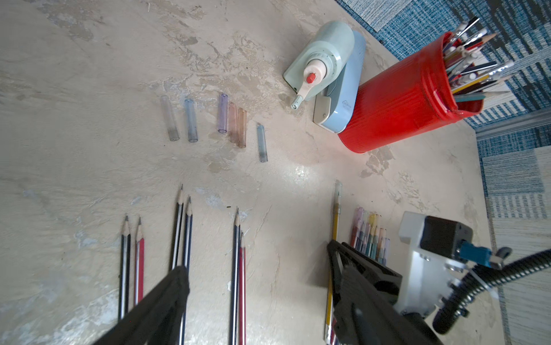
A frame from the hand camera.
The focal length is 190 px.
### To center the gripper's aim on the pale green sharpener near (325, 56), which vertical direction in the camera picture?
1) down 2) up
2

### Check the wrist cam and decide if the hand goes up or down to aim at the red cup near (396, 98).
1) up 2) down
1

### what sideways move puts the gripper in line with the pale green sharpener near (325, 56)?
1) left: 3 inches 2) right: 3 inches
2

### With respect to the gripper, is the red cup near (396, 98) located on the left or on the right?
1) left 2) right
2

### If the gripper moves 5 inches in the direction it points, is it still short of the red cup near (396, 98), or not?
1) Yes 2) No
1

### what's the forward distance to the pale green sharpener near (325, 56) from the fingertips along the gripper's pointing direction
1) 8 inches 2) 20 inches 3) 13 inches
1

